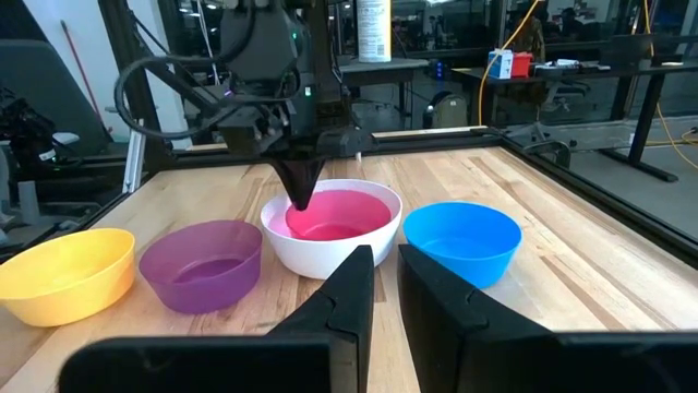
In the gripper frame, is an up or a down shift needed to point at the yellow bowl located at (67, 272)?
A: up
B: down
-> B
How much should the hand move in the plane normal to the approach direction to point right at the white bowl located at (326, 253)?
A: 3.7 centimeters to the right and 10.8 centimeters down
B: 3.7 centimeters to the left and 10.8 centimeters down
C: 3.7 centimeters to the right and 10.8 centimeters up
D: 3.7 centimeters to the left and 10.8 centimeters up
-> B
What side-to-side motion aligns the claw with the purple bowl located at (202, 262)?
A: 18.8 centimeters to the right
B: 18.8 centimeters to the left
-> B
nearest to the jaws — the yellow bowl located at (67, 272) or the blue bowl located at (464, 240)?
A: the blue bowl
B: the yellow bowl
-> A
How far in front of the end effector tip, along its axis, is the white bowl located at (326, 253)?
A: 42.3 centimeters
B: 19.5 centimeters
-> B
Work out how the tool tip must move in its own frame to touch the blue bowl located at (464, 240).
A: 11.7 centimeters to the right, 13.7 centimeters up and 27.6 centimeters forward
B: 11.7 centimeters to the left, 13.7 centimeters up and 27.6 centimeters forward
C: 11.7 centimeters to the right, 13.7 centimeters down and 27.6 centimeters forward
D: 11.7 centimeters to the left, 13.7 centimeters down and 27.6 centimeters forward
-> C
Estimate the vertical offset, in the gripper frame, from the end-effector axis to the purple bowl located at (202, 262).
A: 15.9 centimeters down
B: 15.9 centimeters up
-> A
